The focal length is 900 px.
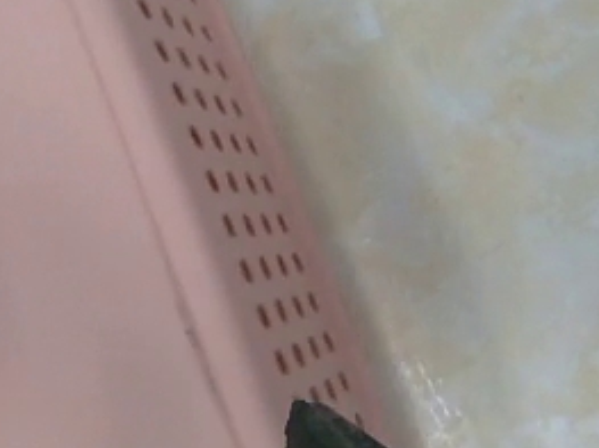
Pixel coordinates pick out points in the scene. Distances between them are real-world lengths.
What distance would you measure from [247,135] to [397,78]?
5.6cm

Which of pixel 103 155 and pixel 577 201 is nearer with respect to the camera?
pixel 103 155

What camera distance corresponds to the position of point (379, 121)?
32.5 cm

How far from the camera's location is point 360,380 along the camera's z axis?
316 millimetres

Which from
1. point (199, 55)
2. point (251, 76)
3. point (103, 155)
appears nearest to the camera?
point (103, 155)

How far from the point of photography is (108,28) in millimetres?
264

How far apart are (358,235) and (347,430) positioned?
0.203 meters

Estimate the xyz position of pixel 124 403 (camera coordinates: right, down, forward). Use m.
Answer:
(-0.052, 0.054, 0.260)

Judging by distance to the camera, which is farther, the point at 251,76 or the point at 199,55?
the point at 251,76

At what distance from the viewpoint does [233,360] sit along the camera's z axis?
252 mm

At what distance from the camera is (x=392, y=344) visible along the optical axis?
32.3cm

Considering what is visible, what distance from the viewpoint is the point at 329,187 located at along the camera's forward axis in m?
0.330

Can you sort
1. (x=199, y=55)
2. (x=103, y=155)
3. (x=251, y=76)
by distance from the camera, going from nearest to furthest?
1. (x=103, y=155)
2. (x=199, y=55)
3. (x=251, y=76)

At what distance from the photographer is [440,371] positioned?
1.045ft

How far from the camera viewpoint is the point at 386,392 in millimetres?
324

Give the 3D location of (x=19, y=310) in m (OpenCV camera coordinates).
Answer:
(-0.088, 0.027, 0.271)

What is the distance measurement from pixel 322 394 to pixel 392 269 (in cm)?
6.0

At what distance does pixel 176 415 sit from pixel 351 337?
0.290 ft

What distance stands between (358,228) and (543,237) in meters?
0.060

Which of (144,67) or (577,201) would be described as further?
(577,201)

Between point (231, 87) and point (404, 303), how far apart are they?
0.097 metres

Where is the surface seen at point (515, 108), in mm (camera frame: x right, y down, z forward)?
(69, -37, 313)

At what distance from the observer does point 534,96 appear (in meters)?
0.311
